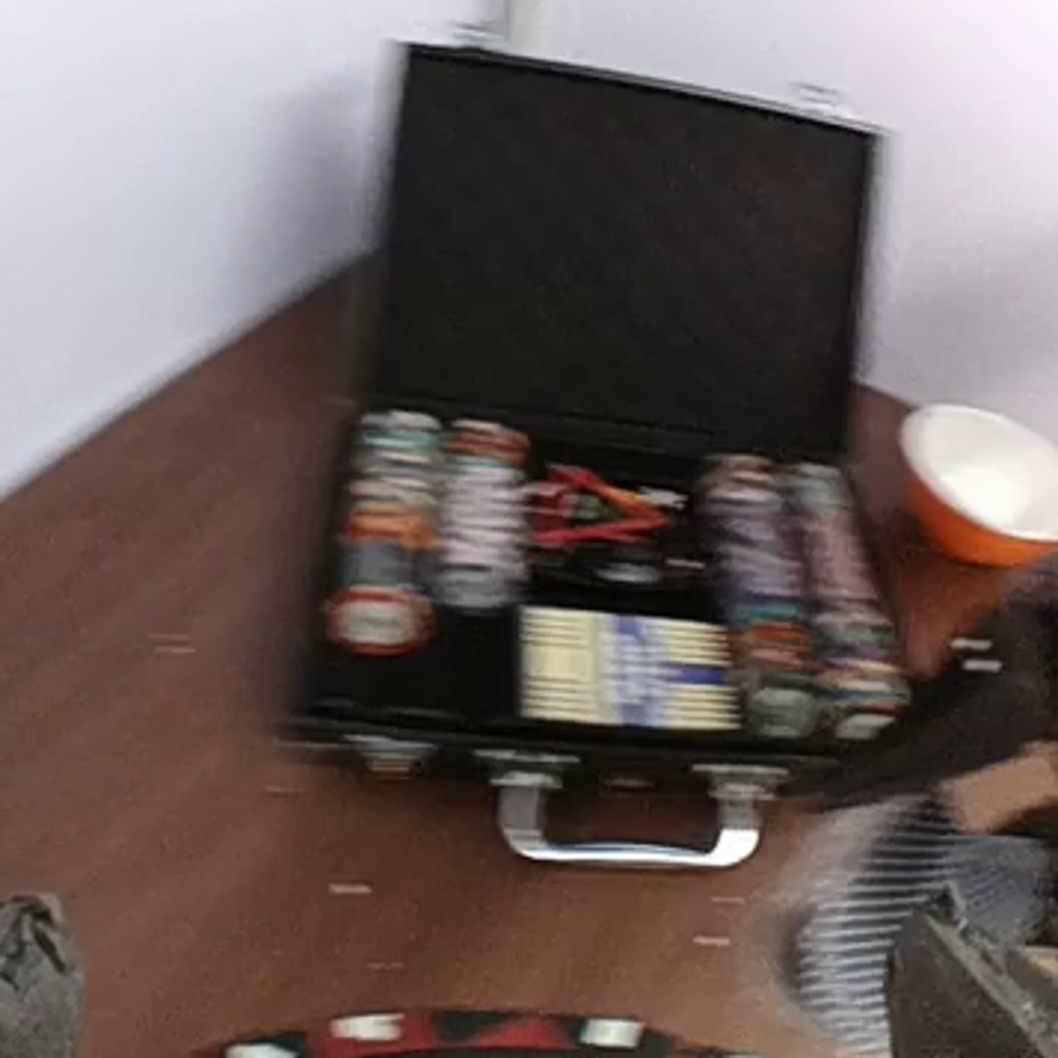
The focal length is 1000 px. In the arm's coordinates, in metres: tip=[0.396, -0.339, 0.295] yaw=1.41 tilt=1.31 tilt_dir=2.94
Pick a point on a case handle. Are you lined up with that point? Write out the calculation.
Case handle: pixel (736, 789)
Where the gripper would land, going straight down: below the image
Gap right in the image ~ 0.138 m
Gap up in the image ~ 0.184 m
Image right, in the arm's axes = (cos(yaw), sin(yaw)) = (cos(1.41), sin(1.41)) = (0.160, 0.987)
Image up, in the arm's axes = (-sin(yaw), cos(yaw)) = (-0.987, 0.160)
Move = gap right * image right + gap up * image up = 0.138 * (0.160, 0.987) + 0.184 * (-0.987, 0.160) = (-0.160, 0.166) m
Target = tip + move = (0.396, -0.339) + (-0.160, 0.166) = (0.236, -0.173) m
Distance to move = sqrt((-0.160)**2 + 0.166**2) = 0.231 m
Lined up (within 0.02 m)? 0.231 >= 0.02, so no
